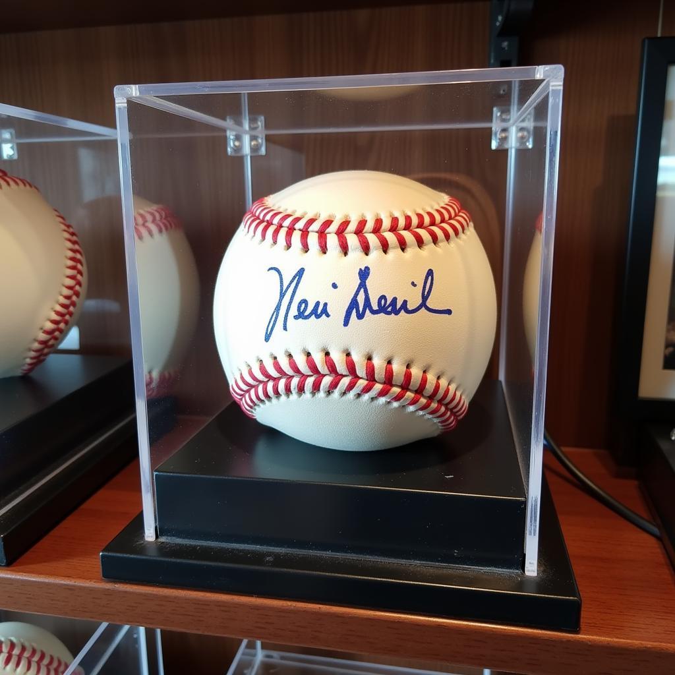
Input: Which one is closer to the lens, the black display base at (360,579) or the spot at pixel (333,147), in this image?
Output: The black display base at (360,579).
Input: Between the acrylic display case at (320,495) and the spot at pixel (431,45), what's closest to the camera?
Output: The acrylic display case at (320,495).
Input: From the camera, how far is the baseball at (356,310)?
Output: About 8.6 in.
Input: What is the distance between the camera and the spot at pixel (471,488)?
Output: About 8.8 in.
